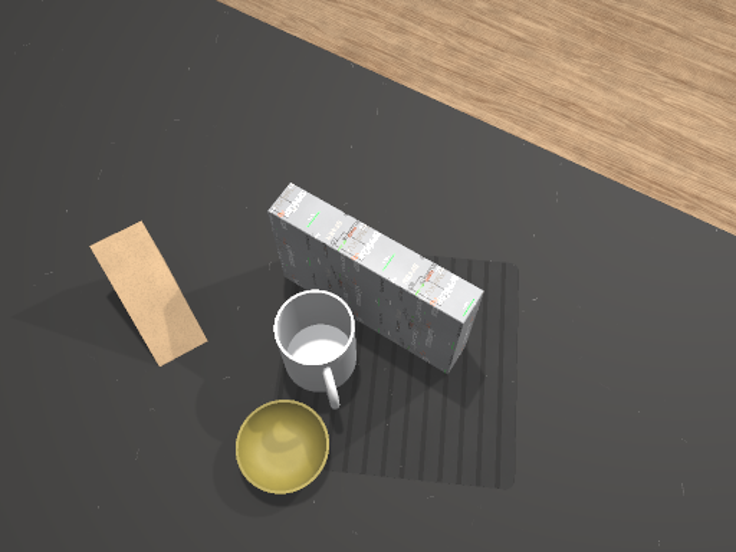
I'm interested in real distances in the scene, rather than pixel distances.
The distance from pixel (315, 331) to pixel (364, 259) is 17.7 cm.
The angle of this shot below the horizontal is 65°.
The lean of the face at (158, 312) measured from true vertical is 51°.
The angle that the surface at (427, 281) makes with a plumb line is 90°.
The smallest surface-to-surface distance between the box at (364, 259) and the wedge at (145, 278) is 12.1 cm.
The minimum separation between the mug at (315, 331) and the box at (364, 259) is 2.0 cm.
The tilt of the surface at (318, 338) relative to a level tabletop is 0°.
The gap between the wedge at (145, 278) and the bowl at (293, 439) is 12.0 cm.
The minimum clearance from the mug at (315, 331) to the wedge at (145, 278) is 9.7 cm.
